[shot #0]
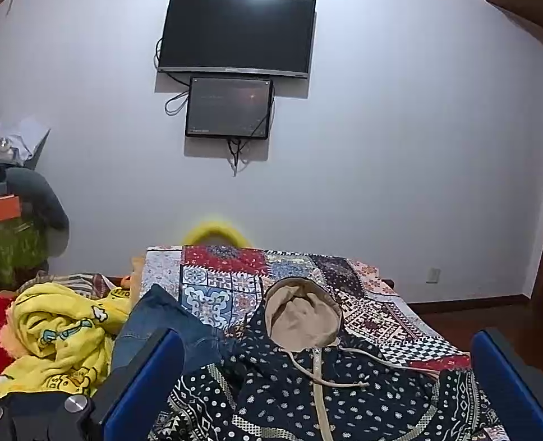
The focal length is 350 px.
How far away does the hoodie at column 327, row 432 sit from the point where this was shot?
39 centimetres
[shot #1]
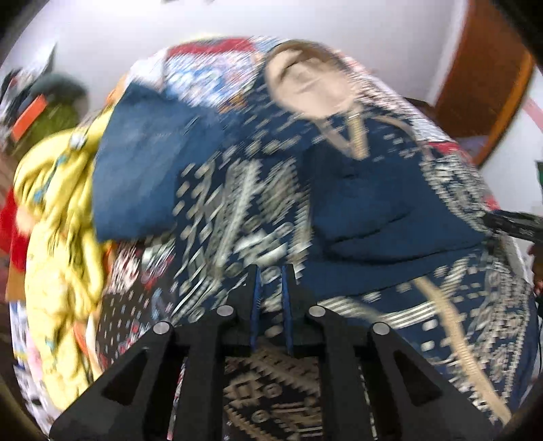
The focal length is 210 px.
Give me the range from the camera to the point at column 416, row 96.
137 centimetres
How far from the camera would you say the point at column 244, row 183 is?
17 centimetres
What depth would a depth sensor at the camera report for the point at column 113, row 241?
22 centimetres
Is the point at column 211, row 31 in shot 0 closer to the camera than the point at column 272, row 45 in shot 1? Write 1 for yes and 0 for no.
0
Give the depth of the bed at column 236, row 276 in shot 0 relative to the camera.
88 centimetres
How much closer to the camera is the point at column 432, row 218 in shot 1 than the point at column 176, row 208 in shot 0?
141 centimetres
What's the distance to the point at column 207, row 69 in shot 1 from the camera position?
36 centimetres
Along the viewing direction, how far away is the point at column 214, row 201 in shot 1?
18 centimetres
